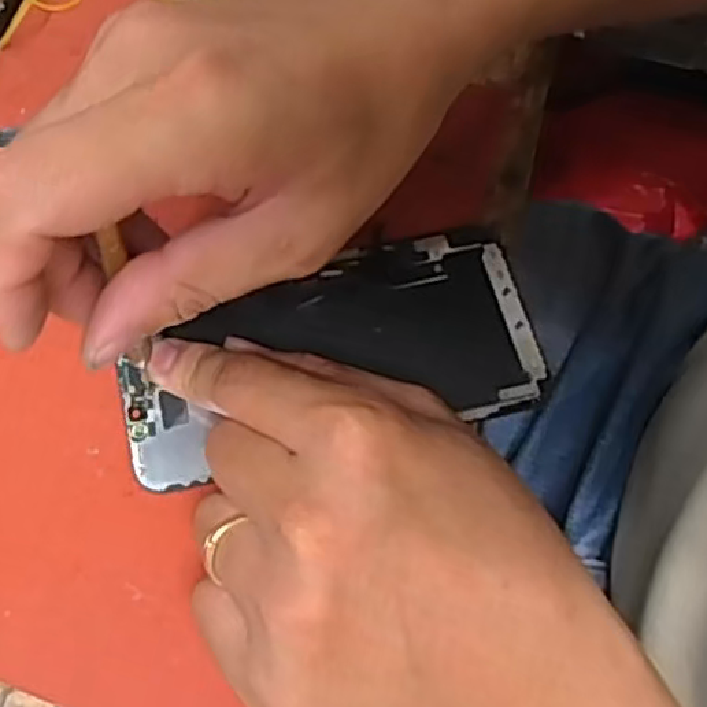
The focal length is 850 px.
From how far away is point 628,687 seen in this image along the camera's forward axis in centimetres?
24.7

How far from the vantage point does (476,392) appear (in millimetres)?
300

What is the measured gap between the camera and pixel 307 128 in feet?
0.605

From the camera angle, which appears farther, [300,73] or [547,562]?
[547,562]

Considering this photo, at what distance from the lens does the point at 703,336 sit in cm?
46.9

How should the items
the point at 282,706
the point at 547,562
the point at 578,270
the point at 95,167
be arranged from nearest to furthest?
the point at 95,167 < the point at 282,706 < the point at 547,562 < the point at 578,270

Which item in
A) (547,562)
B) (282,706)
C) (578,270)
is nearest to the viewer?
(282,706)

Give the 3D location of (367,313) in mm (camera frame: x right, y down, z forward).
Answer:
(4, -15, 303)

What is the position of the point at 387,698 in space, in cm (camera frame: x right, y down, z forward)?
(0.7, 8.4, 23.0)

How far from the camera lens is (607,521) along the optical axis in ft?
1.418

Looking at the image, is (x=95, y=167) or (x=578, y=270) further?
(x=578, y=270)

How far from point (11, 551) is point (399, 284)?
157 mm

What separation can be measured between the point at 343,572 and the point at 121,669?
8.9cm

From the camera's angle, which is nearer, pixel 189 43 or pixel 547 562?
pixel 189 43

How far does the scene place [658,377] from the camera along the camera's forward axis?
0.458 m

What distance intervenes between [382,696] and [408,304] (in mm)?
129

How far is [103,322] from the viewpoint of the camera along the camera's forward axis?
209 mm

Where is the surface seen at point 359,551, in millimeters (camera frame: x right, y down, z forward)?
(0, 47, 220)

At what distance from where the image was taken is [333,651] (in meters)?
0.221

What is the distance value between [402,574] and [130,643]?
0.094m

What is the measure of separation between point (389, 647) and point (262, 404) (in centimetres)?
6.8

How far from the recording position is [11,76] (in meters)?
0.315

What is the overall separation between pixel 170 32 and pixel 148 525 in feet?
0.531
